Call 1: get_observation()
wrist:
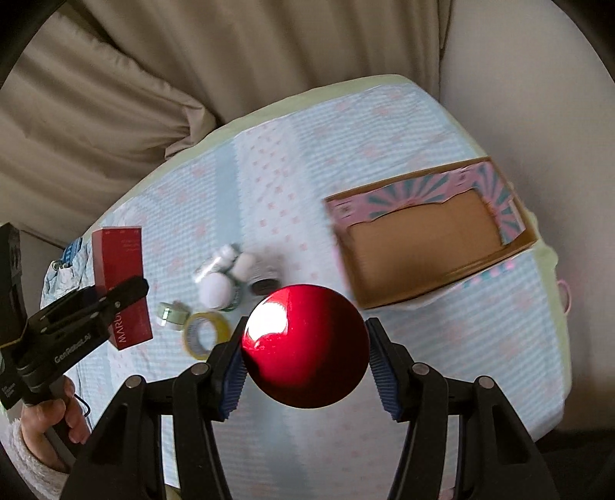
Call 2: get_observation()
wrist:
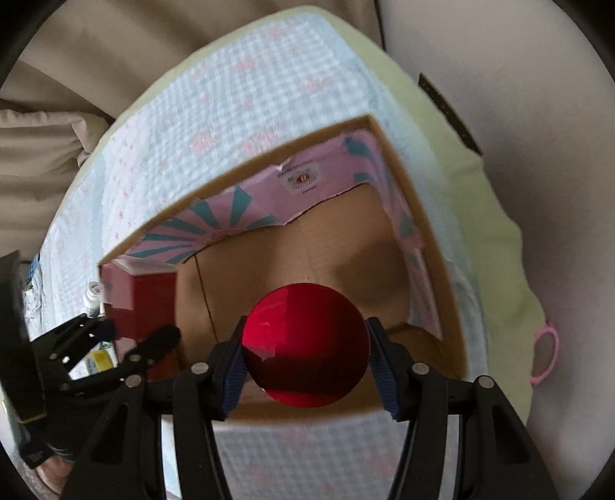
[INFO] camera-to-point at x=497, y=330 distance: 172 mm
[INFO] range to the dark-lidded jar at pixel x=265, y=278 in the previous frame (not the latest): 398 mm
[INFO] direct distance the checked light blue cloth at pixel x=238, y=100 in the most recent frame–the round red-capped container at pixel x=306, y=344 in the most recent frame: 331 mm
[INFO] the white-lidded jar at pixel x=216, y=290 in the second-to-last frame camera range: 413 mm
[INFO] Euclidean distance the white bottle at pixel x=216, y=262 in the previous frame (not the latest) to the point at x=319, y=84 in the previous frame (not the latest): 696 mm
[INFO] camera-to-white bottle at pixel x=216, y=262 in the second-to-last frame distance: 444 mm
